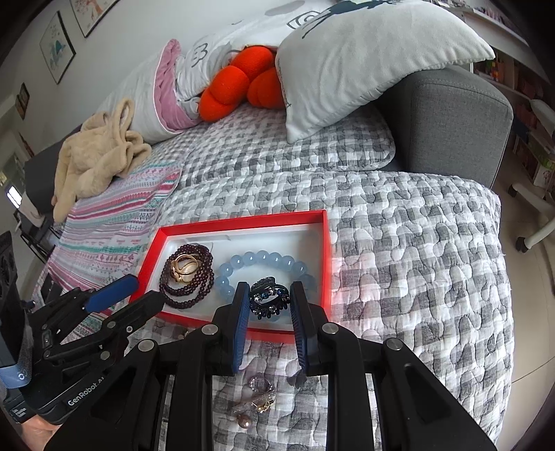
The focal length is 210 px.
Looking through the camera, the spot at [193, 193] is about 0.354 meters away.
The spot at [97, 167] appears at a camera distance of 0.623 meters.
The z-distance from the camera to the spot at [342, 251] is 0.197 meters.
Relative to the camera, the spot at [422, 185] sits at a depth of 0.208 meters.
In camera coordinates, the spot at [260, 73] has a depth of 0.513 meters.
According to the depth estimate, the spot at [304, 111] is 0.310 meters from the camera.
